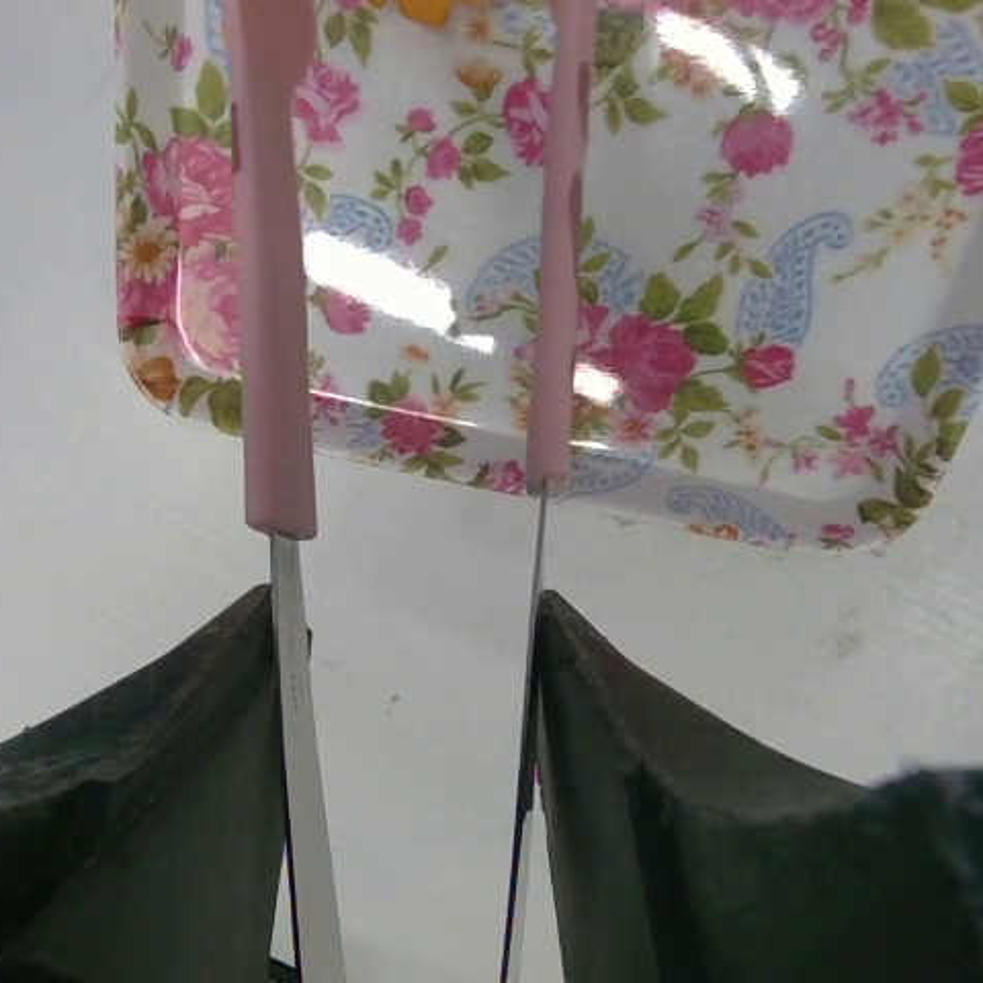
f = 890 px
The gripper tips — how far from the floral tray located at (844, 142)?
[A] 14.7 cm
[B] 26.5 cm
A
